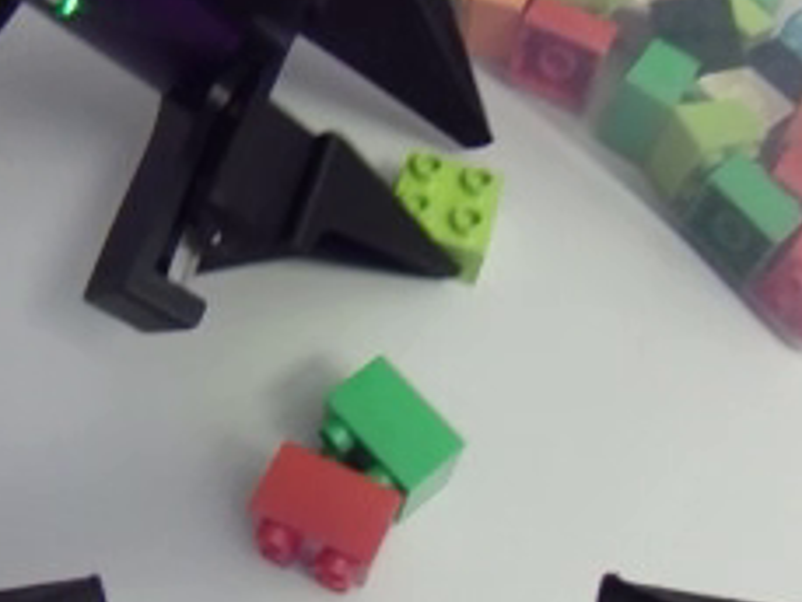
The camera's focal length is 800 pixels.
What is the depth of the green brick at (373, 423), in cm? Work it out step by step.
True size ≈ 3.6 cm
Opposite edges: (335, 385), (439, 489)
Apparent size = √((439 − 335)² + (489 − 385)²) = 147 px
Depth = focal length × true size ÷ apparent size = 800 × 3.6 ÷ 147 = 19.6 cm
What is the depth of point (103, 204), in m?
0.253
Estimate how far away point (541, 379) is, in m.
0.235
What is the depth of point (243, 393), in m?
0.228
